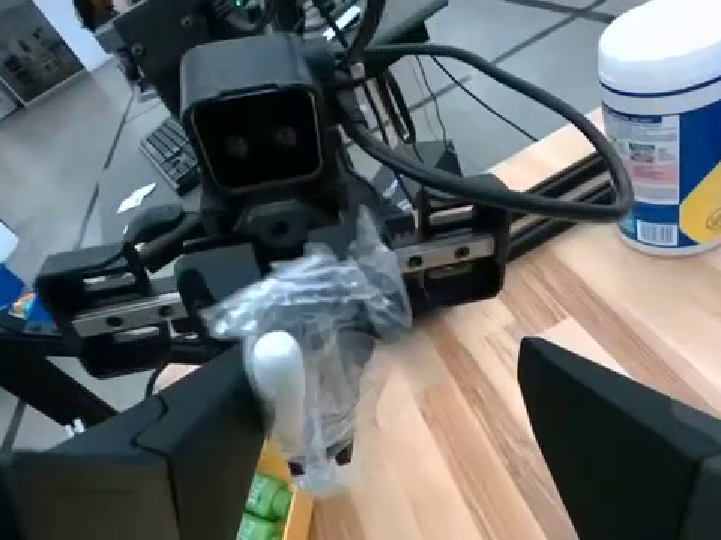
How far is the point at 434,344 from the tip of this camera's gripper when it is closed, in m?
0.425

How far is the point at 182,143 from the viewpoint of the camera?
106.9 centimetres

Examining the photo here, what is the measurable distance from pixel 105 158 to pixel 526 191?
14.386 feet

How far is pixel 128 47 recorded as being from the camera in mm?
205

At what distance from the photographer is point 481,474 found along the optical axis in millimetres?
408

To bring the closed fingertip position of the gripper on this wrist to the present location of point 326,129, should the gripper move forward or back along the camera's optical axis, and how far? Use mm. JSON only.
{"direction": "forward", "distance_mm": 69}

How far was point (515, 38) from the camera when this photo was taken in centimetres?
303.0

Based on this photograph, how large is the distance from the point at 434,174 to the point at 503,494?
0.310 meters

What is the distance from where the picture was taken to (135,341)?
206 mm

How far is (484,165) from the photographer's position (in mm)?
2181

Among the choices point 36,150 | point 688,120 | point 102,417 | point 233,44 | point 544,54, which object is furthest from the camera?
point 36,150

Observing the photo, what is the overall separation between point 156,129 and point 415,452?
110.8cm

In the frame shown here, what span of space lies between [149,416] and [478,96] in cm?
283.8

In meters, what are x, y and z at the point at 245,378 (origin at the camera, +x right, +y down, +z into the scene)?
(-0.021, 0.019, 0.086)

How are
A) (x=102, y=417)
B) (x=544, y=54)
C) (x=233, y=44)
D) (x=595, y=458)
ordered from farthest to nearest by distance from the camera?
(x=544, y=54), (x=102, y=417), (x=233, y=44), (x=595, y=458)

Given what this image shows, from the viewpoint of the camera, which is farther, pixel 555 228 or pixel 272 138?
pixel 555 228

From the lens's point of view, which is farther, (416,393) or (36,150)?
(36,150)

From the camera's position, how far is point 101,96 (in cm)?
510.8

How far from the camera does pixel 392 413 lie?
1.589 ft

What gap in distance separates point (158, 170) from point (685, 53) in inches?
37.97

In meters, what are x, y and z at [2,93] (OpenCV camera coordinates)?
(-3.676, -1.811, 4.903)

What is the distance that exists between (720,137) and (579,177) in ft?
0.663

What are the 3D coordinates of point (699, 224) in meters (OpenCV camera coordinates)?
(0.306, -0.041, 0.442)

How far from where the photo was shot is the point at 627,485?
7.1 centimetres

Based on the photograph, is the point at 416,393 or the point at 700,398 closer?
the point at 700,398

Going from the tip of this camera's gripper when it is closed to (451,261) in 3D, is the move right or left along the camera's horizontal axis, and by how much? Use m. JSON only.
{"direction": "right", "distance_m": 0.029}

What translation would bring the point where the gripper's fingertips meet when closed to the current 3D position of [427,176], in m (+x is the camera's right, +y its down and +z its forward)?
(0.017, -0.055, 0.078)
